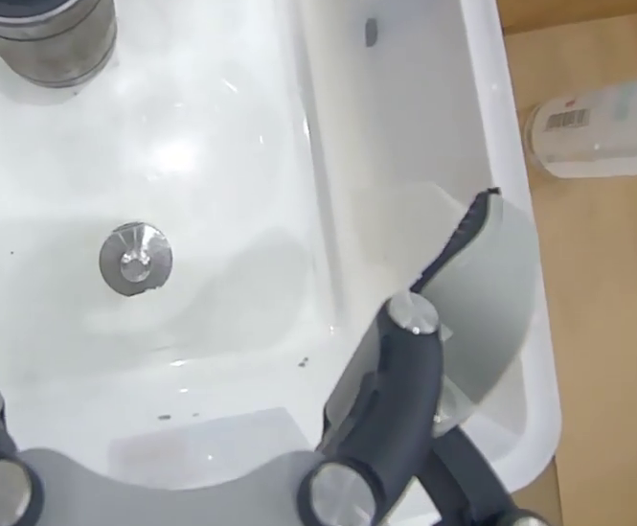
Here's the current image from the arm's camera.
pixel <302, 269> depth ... 22 centimeters
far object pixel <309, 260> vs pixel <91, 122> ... pixel <309, 260>
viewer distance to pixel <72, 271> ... 18 centimeters
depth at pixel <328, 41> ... 19 centimeters
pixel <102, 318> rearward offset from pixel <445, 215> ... 4 centimeters
